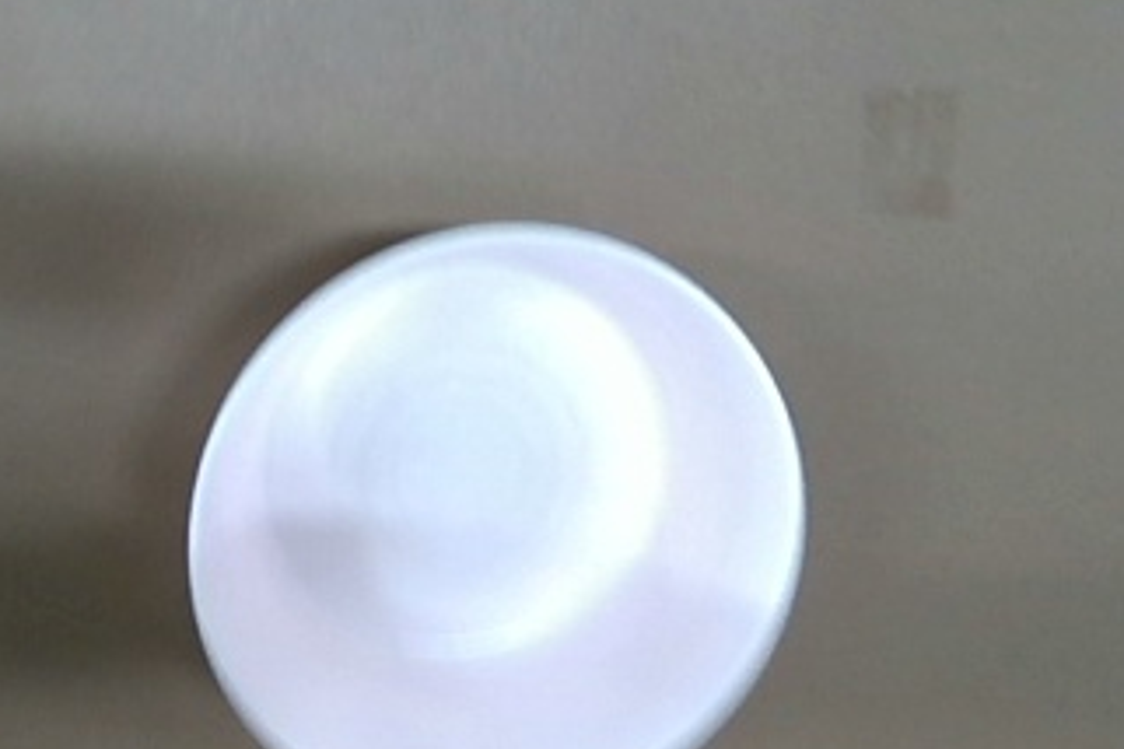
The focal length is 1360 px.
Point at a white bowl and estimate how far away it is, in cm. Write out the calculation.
Position in the image: (498, 505)
Edges: (190, 528), (800, 528)
Apparent size = 800 - 190 = 610 px
Physical size ~ 12.1 cm
Depth = focal length * physical size / apparent size = 1360 * 12.1 / 610 = 27.0 cm
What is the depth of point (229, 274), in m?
0.277
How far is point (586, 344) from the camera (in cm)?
28.2
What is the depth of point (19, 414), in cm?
27.6
